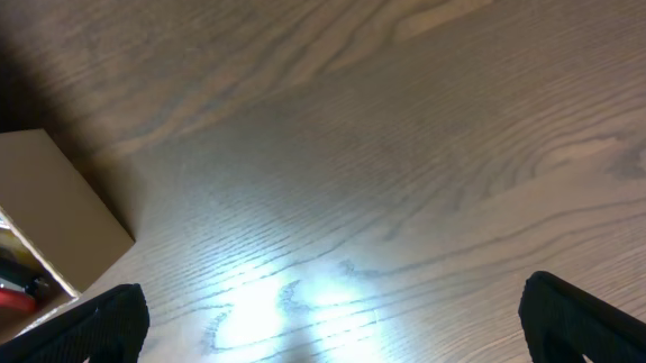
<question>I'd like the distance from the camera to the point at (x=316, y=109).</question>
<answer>approximately 0.344 meters</answer>
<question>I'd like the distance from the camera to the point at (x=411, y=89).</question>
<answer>approximately 0.347 meters</answer>
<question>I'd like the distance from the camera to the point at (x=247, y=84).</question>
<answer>approximately 0.334 meters</answer>
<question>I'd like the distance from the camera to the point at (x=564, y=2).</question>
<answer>approximately 0.341 meters</answer>
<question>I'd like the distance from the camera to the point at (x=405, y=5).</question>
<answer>approximately 0.330 meters</answer>
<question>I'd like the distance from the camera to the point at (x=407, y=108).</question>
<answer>approximately 0.351 meters</answer>
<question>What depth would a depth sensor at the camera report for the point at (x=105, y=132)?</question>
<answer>approximately 0.333 meters</answer>
